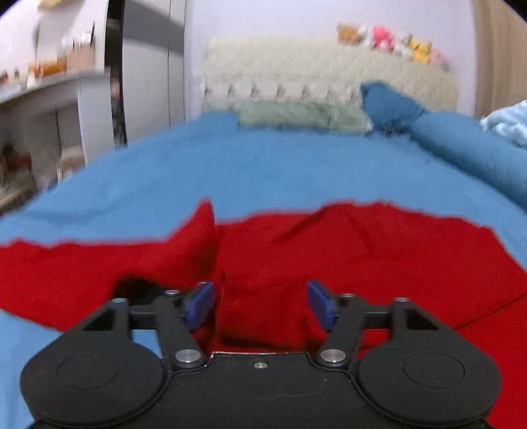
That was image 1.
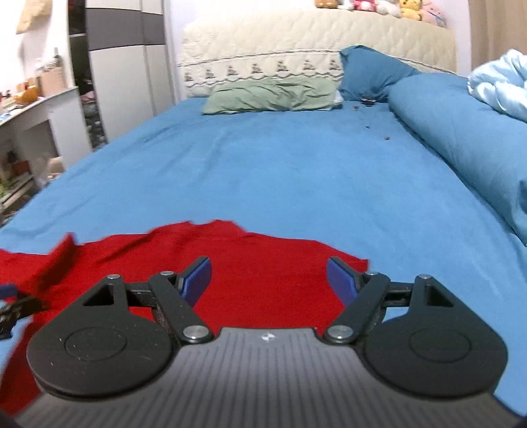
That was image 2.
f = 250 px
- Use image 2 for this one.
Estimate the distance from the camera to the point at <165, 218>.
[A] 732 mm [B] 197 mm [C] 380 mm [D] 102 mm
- C
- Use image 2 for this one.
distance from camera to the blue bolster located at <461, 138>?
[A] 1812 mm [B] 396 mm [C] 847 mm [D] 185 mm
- B
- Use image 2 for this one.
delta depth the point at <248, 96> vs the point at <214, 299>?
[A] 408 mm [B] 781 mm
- B
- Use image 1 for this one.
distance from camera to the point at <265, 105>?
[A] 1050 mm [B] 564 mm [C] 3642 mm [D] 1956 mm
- A
